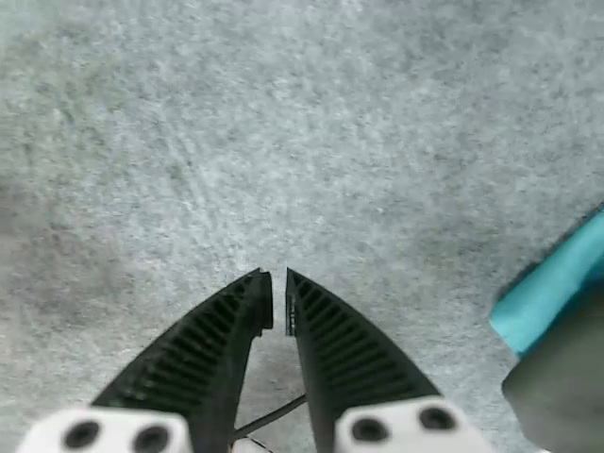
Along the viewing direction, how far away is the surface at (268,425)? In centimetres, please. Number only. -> 27
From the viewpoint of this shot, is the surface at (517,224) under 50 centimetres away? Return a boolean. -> True
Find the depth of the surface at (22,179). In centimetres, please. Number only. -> 21
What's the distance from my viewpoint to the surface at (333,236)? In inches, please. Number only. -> 8
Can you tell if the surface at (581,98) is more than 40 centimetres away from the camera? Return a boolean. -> False
